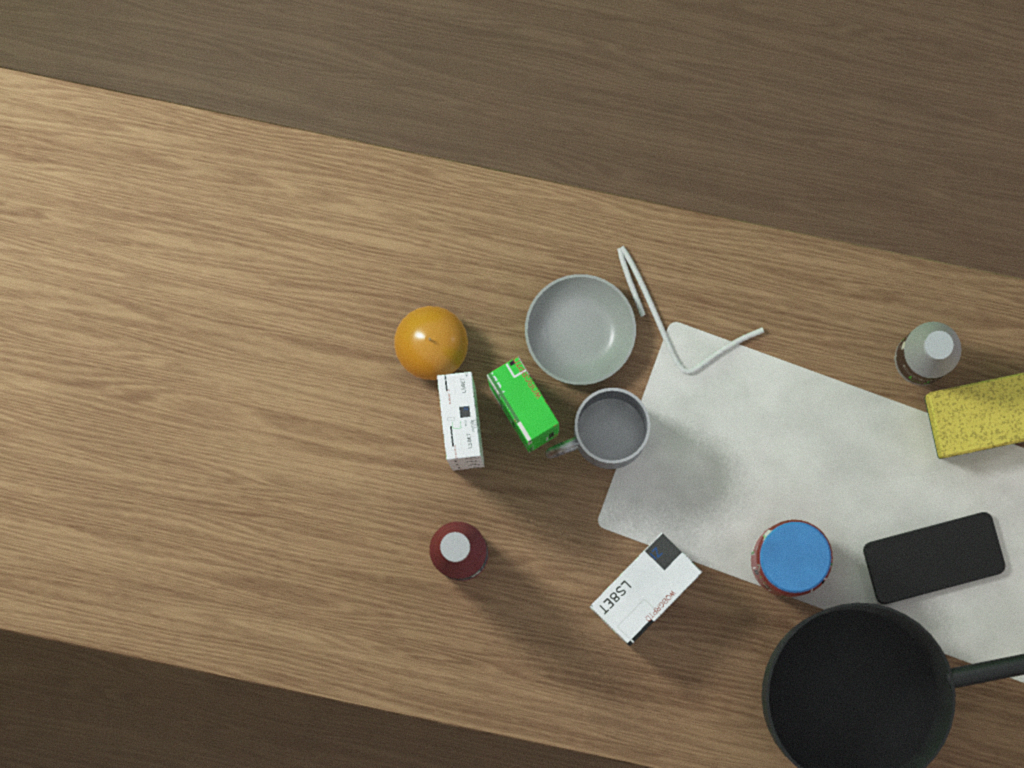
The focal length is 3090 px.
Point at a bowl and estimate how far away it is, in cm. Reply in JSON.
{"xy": [580, 329], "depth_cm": 341.1}
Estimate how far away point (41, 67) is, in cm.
416.5
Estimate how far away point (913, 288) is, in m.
3.414
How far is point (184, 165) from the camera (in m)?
3.436
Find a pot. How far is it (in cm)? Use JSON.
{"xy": [865, 689], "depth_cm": 337.1}
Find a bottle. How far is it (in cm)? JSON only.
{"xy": [459, 551], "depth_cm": 316.4}
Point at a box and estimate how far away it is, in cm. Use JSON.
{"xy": [645, 589], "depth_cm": 331.0}
